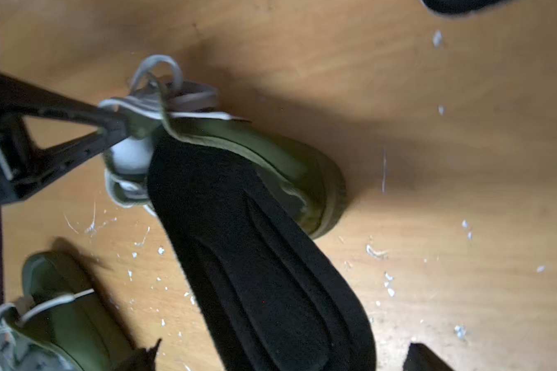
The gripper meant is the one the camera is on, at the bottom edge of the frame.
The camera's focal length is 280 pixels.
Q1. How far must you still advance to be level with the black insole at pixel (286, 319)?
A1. ~2.8 cm

